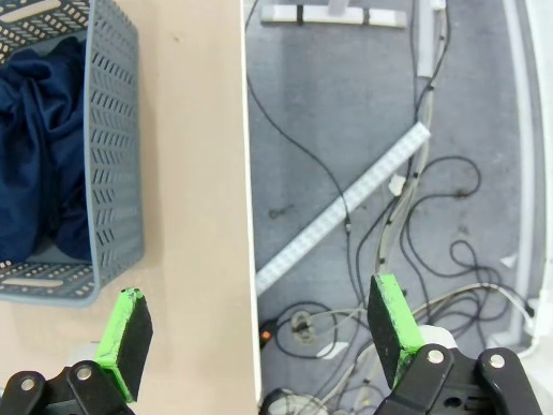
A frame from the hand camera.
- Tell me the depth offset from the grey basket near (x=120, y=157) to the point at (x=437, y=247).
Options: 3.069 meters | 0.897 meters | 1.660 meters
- 0.897 meters
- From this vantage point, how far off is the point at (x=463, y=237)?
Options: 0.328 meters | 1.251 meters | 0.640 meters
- 1.251 meters
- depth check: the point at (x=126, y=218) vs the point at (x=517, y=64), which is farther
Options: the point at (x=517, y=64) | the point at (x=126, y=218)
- the point at (x=517, y=64)
